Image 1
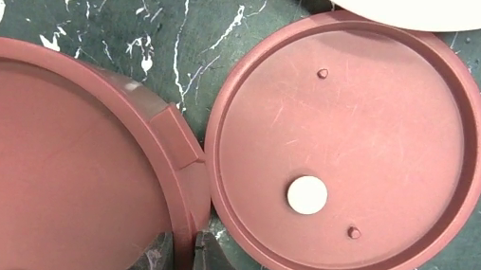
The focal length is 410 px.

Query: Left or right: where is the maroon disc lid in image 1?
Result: left
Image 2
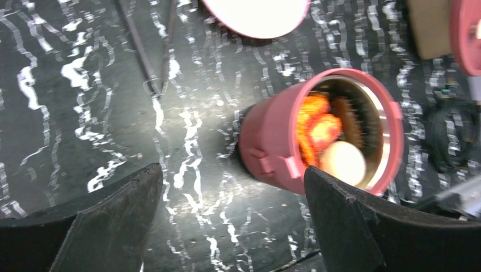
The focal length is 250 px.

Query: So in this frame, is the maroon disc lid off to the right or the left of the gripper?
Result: right
